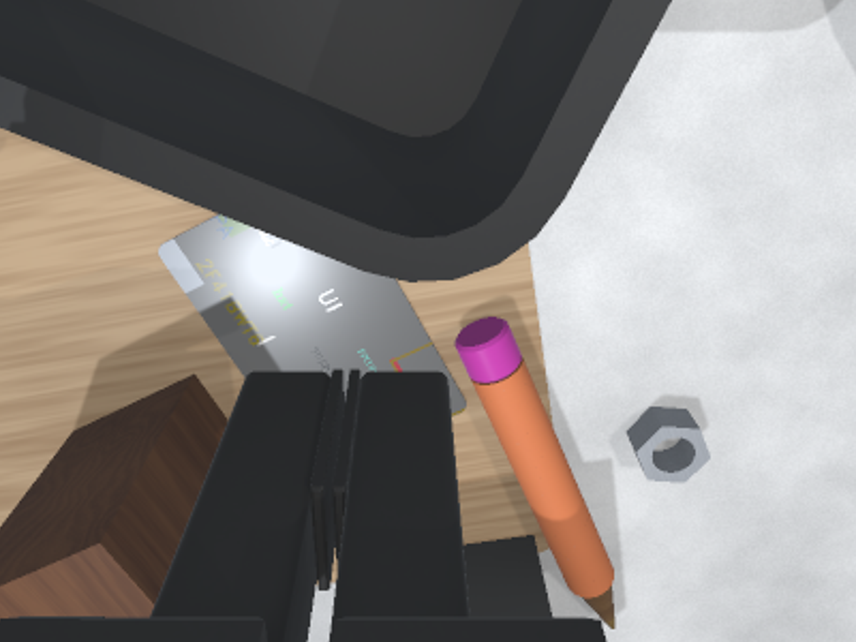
Using the gripper's own axes, the move from the fingertips to the block at (95, 518) is six centimetres left, five centimetres down and two centimetres forward.
To line the gripper up with the marker at (538, 459), it needs to move five centimetres right.
Projected onto the approach axis, the distance from the fingertips to the marker at (538, 459) comes to six centimetres.
The nut at (673, 456) lies to the gripper's right.
Centering the tool tip on the card at (298, 307) calls for a sideways translation of two centimetres left.
The spot at (95, 452) lies to the gripper's left.
The along-axis distance from the fingertips to the card at (298, 307) works out to eight centimetres.
